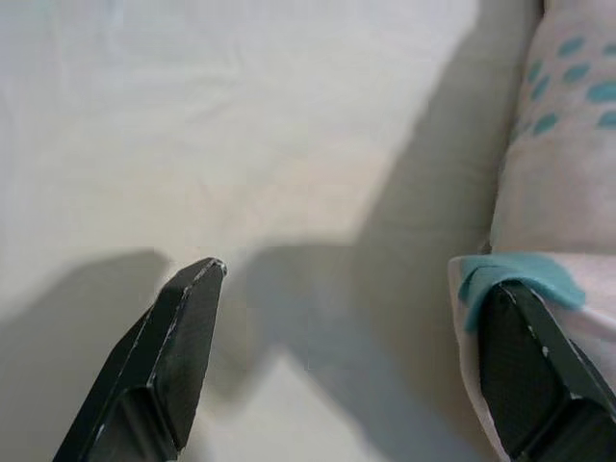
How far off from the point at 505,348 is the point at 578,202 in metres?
0.076

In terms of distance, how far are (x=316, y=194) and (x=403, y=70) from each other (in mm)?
125

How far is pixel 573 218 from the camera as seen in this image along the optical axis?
12.8 centimetres

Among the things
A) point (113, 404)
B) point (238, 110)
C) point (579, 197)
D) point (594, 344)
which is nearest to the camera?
point (113, 404)

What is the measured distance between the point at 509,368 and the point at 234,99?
0.162m

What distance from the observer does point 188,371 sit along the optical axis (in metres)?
0.079

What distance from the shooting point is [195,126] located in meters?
0.178

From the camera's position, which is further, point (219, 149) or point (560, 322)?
point (219, 149)

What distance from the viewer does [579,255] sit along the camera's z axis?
105 mm

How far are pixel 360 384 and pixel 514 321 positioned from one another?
6.9cm

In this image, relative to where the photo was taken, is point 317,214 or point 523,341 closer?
point 523,341

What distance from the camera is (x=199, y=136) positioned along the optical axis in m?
0.176

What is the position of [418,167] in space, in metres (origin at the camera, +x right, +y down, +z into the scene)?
(0.058, -0.033, 0.213)

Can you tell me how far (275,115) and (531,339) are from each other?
151 millimetres

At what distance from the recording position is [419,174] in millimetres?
210

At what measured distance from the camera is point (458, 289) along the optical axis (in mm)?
95

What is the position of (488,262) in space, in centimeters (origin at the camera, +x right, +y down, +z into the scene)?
(4.3, 0.8, 9.4)

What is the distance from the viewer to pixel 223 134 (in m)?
0.179

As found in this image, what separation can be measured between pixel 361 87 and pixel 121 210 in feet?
0.482

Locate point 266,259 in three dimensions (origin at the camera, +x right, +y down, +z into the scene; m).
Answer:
(-0.017, 0.012, 0.153)

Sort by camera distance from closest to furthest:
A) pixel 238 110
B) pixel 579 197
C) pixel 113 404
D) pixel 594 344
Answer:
pixel 113 404
pixel 594 344
pixel 579 197
pixel 238 110

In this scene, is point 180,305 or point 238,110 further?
point 238,110

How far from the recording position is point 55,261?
130 millimetres
